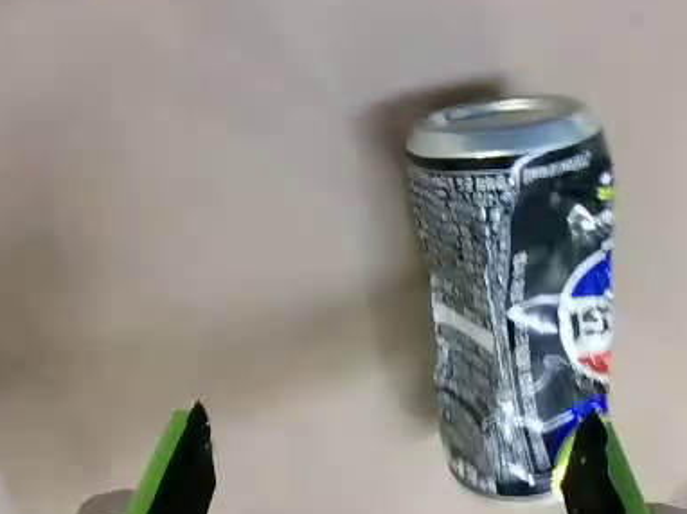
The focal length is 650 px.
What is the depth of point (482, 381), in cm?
17.7
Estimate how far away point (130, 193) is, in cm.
16.5
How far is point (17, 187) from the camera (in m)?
0.155
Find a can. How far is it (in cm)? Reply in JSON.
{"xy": [511, 175], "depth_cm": 14.7}
